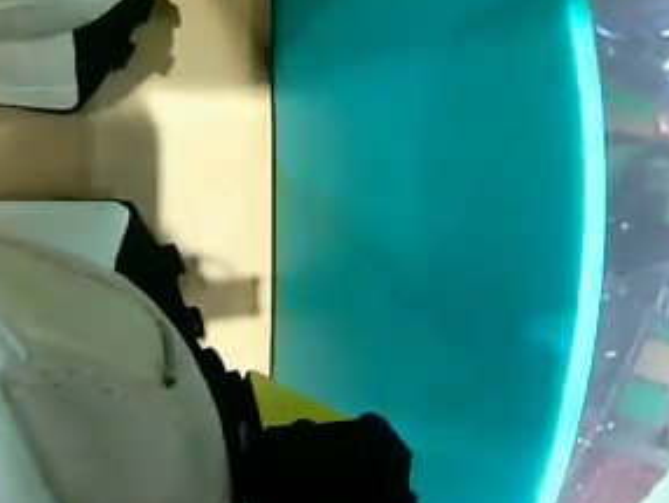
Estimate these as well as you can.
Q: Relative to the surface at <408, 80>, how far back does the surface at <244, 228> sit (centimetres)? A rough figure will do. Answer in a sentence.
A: The additional distance from the camera to the surface at <244, 228>, beyond the surface at <408, 80>, is 7 centimeters.
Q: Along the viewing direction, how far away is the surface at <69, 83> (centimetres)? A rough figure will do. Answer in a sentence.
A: The estimated depth of the surface at <69, 83> from the camera is 13 centimeters.
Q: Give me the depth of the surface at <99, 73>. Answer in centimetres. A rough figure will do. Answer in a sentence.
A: The surface at <99, 73> appears at a camera distance of 14 centimeters.
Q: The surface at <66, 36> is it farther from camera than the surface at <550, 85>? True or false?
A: true
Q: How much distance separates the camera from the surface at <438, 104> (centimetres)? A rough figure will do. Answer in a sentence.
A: The surface at <438, 104> appears at a camera distance of 11 centimeters.
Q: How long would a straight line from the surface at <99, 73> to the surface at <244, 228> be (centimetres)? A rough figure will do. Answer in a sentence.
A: As the crow flies, the surface at <99, 73> to the surface at <244, 228> is 8 centimeters.
